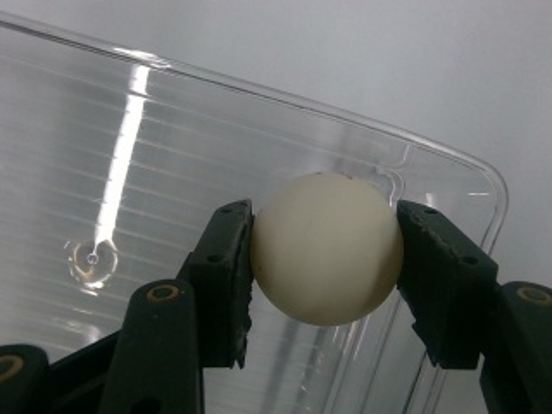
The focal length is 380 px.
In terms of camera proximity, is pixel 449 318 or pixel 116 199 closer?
pixel 449 318

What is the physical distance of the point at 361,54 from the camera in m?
0.167

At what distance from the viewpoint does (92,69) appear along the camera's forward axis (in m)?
0.166

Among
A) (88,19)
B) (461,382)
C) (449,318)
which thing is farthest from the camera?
(461,382)

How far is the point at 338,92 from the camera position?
0.554 ft

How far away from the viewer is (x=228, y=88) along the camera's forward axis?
168 millimetres

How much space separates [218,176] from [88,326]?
96 mm

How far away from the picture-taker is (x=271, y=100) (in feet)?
0.554

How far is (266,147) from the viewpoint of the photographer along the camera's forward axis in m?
0.171

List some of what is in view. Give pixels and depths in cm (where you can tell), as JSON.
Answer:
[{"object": "white ball", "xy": [326, 249], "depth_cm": 7.4}, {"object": "clear plastic tray", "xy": [56, 173]}]

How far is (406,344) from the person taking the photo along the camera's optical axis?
0.613 ft

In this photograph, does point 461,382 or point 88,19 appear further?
point 461,382

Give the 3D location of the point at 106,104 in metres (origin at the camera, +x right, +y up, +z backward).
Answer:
(-0.075, 0.045, -0.167)

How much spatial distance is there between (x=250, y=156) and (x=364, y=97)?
5.8 cm

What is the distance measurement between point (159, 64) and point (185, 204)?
0.063m

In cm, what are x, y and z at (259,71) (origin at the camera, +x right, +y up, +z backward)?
(-0.7, 6.0, -16.7)

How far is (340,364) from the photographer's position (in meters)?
0.187

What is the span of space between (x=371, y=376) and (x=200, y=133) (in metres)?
0.148
